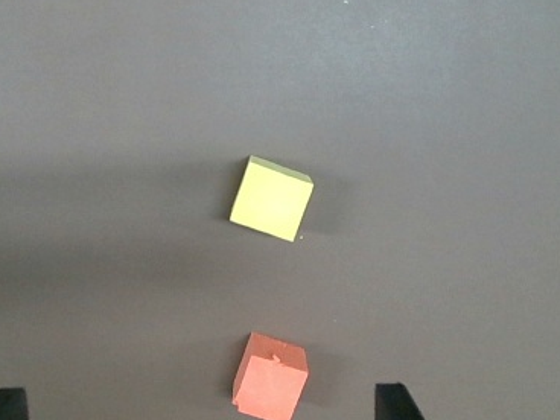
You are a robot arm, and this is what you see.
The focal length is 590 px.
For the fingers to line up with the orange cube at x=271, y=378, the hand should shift 4 cm to the right.
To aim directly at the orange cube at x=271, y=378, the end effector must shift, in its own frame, down.
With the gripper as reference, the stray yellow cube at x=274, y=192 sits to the right.
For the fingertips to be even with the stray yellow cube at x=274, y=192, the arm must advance 38 cm.
